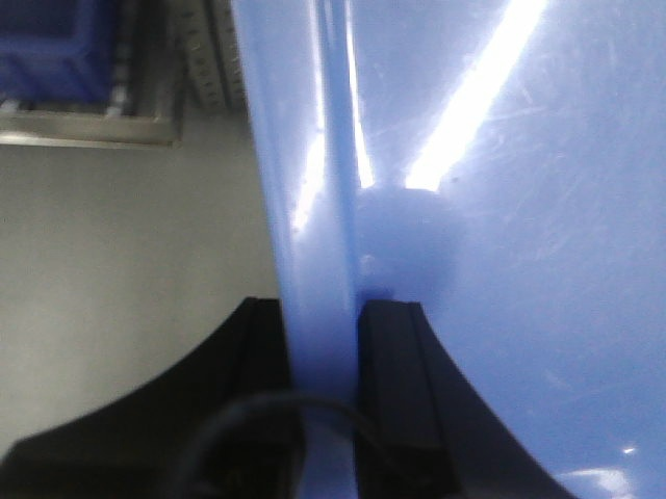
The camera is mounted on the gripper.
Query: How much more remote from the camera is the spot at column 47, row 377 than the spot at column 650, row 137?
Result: 33.7 in
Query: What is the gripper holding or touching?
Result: It is gripping the edge of a shiny blue plastic-looking object.
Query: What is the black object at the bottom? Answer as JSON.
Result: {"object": "gripper fingers"}
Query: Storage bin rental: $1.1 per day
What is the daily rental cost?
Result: $1.1 per day
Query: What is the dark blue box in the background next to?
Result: The dark blue box is next to a grey metal-looking frame.
